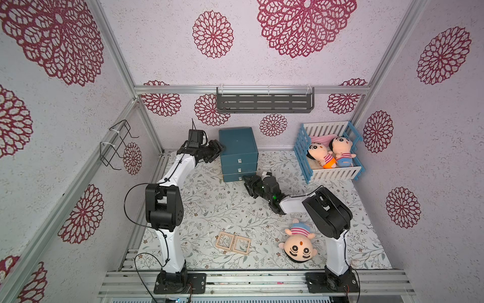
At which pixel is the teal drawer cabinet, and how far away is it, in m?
(240, 156), 0.939 m
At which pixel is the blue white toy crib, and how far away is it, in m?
(346, 129), 1.140 m
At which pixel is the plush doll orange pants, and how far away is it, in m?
(331, 163), 1.036 m
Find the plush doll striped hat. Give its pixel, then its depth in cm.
(298, 246), 76.3 cm
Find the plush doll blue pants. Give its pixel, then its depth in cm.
(341, 146), 103.9 cm
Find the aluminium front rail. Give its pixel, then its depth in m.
(259, 283), 0.768 m
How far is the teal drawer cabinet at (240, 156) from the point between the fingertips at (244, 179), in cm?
12.0
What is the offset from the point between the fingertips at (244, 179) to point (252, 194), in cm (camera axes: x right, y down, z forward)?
4.0, 6.6, -6.5
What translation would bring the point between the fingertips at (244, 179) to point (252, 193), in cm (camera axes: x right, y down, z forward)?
4.1, 5.9, -7.3
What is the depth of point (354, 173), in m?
1.053
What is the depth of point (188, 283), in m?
0.751
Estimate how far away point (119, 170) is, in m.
0.766
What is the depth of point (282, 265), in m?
0.802
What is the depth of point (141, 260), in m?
0.818
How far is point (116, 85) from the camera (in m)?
0.845
